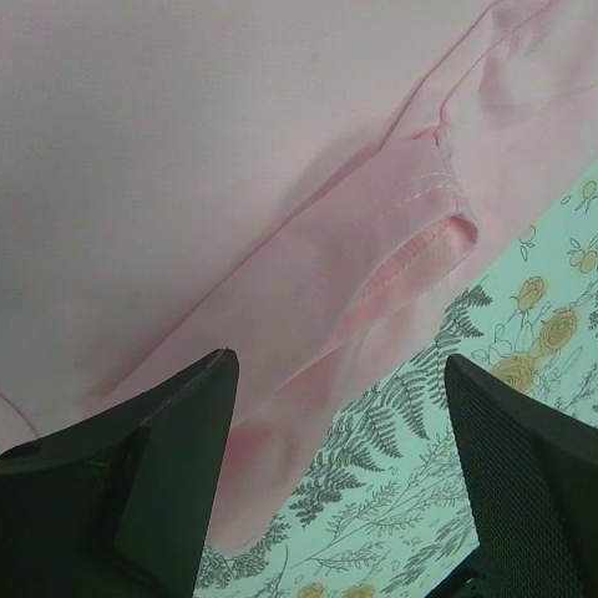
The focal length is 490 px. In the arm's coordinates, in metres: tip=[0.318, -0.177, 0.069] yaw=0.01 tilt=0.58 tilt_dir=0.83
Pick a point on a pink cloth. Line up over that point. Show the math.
Pink cloth: at (278, 181)
Where the gripper would land: (308, 325)
Gap right in the image ≈ 0.000 m
Gap up in the image ≈ 0.044 m
Image right, in the arm's axes = (cos(yaw), sin(yaw)) = (cos(0.01), sin(0.01)) = (1.000, 0.010)
Image up, in the arm's axes = (-sin(yaw), cos(yaw)) = (-0.010, 1.000)
Move = gap right · image right + gap up · image up = 0.000 · (1.000, 0.010) + 0.044 · (-0.010, 1.000) = (0.000, 0.044) m
New position = tip + move = (0.318, -0.177) + (0.000, 0.044) = (0.318, -0.133) m
Distance to move = √(0.000² + 0.044²) = 0.044 m
Already lined up (within 0.02 m)? 0.044 ≥ 0.02, so no
